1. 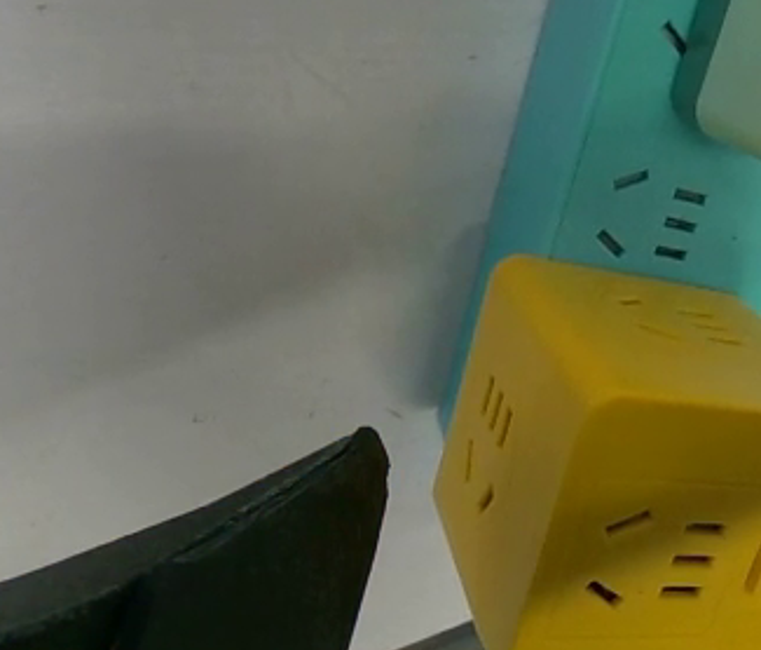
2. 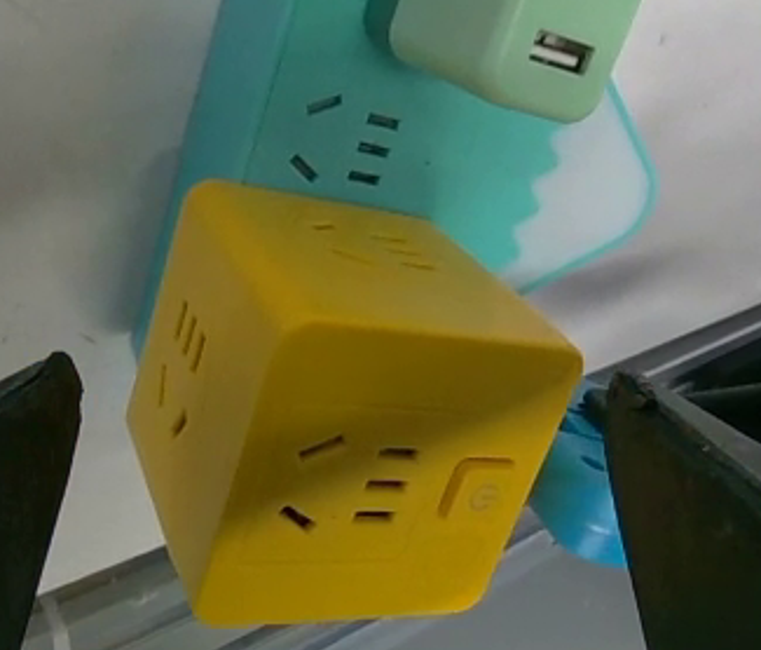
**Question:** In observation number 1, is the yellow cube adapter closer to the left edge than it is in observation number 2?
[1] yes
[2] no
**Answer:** [2] no

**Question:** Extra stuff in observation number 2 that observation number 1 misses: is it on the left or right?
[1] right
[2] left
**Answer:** [1] right

